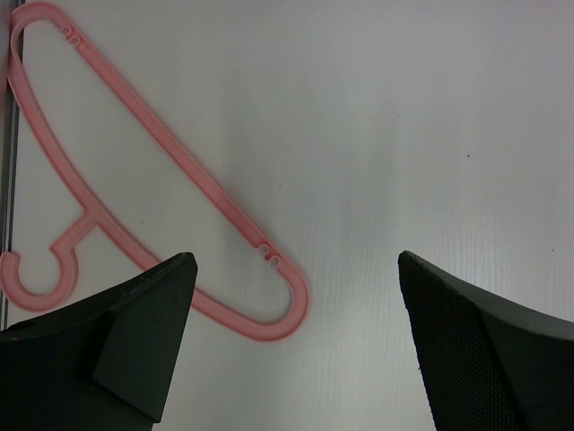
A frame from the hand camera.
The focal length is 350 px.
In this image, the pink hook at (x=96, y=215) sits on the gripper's left.
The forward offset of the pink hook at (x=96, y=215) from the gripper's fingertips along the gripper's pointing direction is 5.3 in.
